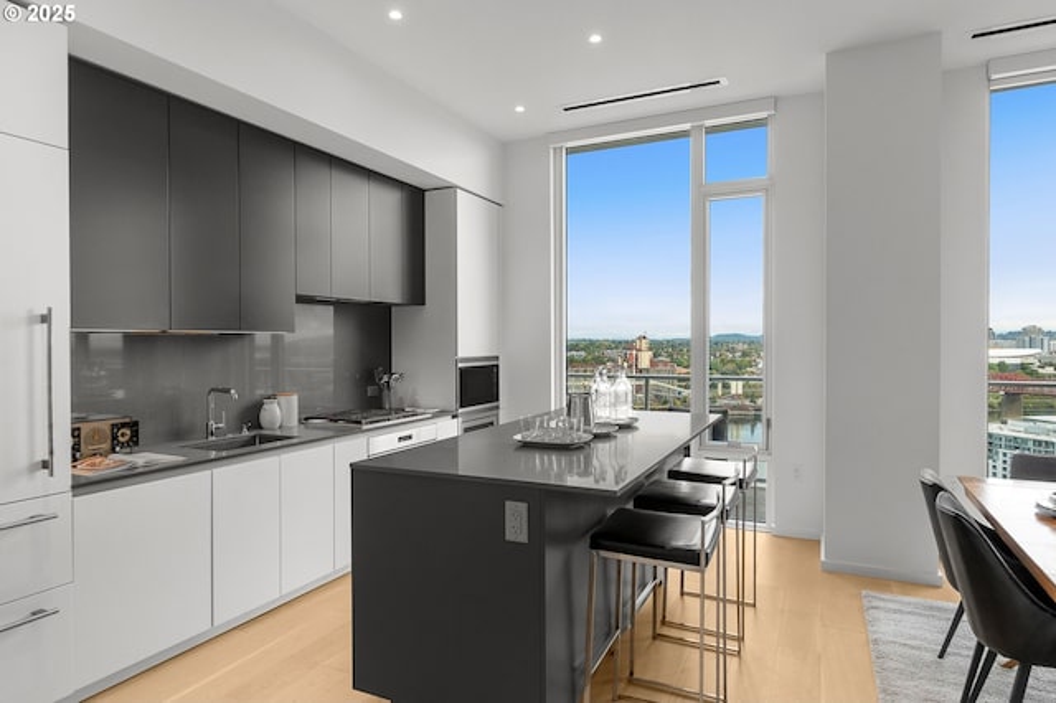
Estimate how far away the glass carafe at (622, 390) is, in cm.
326.9
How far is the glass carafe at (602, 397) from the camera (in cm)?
326.2
